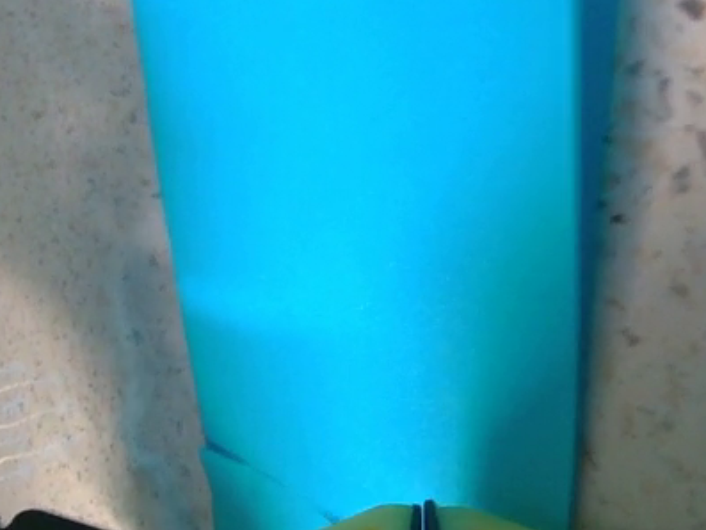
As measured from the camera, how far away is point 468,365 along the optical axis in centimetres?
8.8

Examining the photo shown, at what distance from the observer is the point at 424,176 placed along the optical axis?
0.086m

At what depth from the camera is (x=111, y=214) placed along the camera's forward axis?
0.642 ft

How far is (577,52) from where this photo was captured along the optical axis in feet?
0.227

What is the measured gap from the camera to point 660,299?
0.235 ft

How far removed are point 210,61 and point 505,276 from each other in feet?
0.213

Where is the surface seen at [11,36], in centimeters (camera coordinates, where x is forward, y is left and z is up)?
(24.5, 11.4, 7.7)

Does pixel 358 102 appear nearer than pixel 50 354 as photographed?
Yes

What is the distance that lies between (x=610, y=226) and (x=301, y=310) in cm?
5.4

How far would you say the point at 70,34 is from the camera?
0.200 m

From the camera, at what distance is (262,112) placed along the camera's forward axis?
4.30 inches

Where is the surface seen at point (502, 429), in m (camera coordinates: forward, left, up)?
(0.086, -0.019, -0.021)

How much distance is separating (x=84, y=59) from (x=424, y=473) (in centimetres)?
15.2

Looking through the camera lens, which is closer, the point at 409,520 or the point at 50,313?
the point at 409,520

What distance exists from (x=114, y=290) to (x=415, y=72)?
0.142 meters

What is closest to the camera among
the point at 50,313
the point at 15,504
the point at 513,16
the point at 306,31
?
the point at 513,16

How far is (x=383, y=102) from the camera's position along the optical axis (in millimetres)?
89
